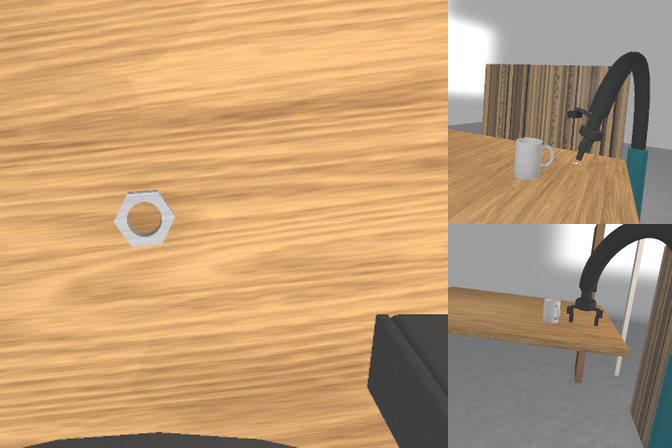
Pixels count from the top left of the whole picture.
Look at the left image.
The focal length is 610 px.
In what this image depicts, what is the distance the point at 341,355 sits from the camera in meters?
0.163

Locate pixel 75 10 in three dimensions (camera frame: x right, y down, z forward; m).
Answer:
(-0.036, -0.052, 0.145)

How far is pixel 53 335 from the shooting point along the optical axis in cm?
15.4

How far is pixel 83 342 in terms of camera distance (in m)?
0.155

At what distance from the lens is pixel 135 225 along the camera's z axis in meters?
0.153

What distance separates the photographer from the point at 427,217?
6.35 inches

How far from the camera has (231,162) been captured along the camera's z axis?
0.154 meters

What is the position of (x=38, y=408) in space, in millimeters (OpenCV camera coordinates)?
(-48, 48, 156)

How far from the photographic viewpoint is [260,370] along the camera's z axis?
161mm

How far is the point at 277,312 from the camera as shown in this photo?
0.525ft

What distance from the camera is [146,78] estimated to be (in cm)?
14.9
